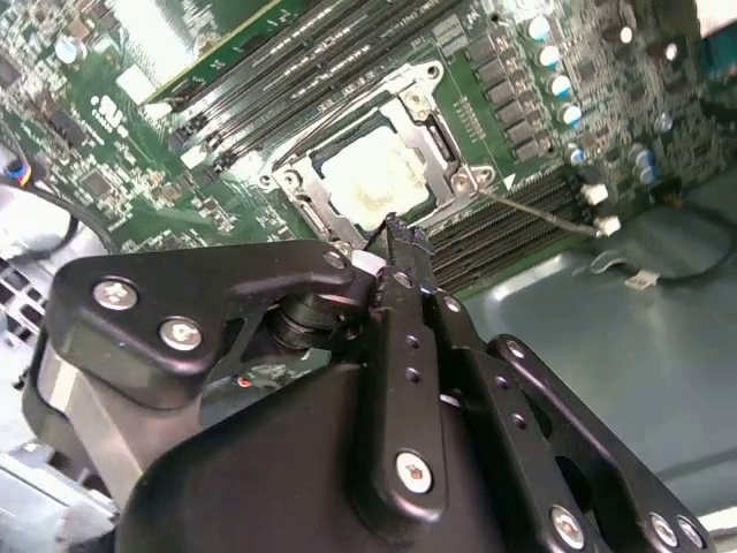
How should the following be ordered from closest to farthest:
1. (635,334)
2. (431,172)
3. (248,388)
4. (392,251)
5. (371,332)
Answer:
1. (371,332)
2. (392,251)
3. (635,334)
4. (431,172)
5. (248,388)

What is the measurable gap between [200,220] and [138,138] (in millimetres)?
48

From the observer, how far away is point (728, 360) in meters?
0.16

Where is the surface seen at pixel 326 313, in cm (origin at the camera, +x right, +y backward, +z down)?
(-1.0, -11.0, 0.9)

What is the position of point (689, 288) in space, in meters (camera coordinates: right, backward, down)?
(0.138, -0.193, 0.006)

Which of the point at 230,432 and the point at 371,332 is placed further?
the point at 371,332

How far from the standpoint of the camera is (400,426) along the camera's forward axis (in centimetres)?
6.9

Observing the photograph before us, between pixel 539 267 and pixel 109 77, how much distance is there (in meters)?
0.23

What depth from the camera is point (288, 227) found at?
9.51 inches

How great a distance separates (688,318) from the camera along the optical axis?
0.601ft

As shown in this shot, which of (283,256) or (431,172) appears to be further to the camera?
(431,172)

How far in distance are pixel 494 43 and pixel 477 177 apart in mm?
60

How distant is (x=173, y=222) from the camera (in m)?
0.24

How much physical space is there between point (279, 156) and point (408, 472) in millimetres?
185

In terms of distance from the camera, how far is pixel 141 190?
23.0cm

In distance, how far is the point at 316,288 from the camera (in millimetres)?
104

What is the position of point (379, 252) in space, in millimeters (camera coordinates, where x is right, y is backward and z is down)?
(4, -153, -7)

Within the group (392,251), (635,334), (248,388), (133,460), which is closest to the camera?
(133,460)

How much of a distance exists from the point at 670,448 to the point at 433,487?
0.433 ft

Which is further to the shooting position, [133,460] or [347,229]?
[347,229]

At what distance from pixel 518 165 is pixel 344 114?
3.46 inches

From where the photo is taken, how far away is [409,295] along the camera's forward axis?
11.9 centimetres

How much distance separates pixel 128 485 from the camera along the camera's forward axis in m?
0.06
